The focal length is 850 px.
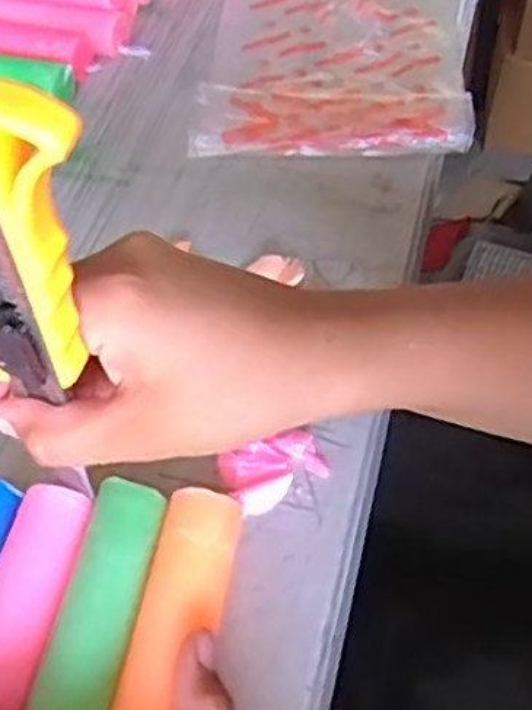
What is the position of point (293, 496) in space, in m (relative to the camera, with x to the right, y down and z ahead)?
(0.012, 0.058, 0.364)

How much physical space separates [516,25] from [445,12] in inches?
32.27

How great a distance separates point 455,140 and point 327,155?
70mm

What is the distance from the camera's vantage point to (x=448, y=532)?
510mm

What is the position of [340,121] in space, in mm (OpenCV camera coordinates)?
(42, -130, 463)

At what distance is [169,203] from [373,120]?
0.122 m

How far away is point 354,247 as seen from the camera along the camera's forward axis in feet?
1.427

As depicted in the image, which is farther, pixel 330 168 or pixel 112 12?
pixel 112 12

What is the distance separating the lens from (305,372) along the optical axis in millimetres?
280

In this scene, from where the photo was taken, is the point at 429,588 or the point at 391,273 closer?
the point at 391,273

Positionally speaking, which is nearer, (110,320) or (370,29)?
(110,320)

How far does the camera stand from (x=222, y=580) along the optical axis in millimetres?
324

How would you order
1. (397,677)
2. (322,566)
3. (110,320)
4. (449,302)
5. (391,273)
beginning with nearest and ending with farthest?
(110,320) < (449,302) < (322,566) < (391,273) < (397,677)

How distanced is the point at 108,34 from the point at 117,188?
11.8 centimetres

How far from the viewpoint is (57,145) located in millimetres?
168

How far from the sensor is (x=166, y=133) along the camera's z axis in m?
0.476

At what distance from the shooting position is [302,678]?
32.9 centimetres

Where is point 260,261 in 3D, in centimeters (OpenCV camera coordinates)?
(-0.3, -4.7, 42.4)

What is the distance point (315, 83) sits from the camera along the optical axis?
48.8 cm

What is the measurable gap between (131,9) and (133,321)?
342 mm

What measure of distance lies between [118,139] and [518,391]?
10.97 inches

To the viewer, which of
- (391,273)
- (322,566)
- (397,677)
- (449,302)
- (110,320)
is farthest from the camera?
(397,677)

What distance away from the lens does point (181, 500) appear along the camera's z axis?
33.3 centimetres
